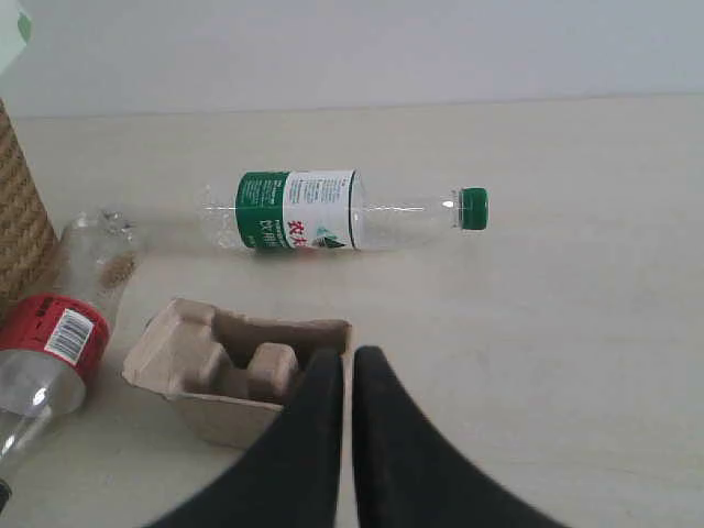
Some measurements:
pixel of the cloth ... not in this picture
